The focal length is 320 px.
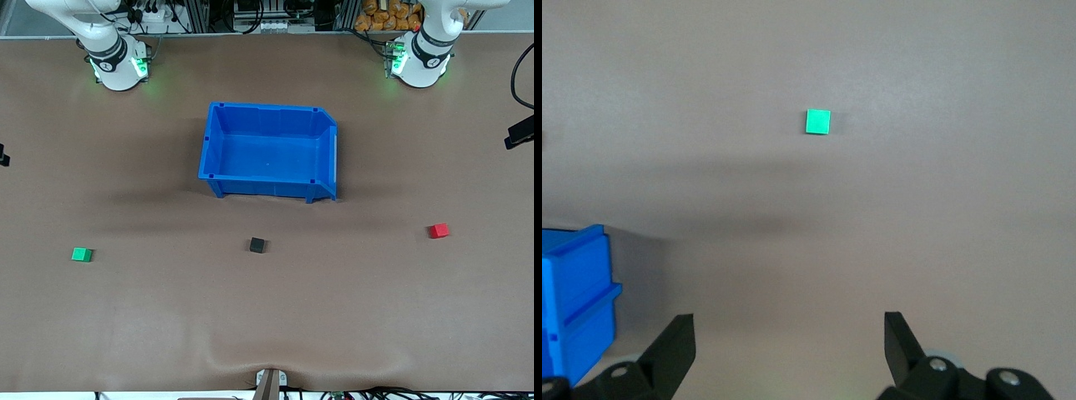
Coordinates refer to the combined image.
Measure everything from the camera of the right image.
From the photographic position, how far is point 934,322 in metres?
0.590

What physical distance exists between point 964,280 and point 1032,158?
0.766 ft

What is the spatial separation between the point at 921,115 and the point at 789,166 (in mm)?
227

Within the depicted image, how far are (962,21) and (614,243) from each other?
692 mm

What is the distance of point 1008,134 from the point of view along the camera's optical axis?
20.04 inches

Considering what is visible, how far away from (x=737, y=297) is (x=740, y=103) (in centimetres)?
34.9

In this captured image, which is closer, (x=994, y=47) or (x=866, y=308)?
(x=994, y=47)

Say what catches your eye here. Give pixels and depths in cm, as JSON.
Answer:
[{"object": "green cube", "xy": [819, 122], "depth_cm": 49.4}]

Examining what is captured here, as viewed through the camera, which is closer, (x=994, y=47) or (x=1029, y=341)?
(x=994, y=47)

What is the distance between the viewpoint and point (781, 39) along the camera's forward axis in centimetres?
49.6

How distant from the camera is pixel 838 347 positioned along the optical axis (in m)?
0.612

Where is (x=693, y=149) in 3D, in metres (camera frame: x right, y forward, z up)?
(-0.198, 0.543, 0.087)

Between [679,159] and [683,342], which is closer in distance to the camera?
[683,342]

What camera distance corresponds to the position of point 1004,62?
486mm

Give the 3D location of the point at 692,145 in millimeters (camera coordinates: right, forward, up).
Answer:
(-199, 542, 94)

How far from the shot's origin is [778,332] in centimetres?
61.2

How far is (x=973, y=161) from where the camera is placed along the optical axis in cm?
52.2

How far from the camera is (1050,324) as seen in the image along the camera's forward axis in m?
0.578
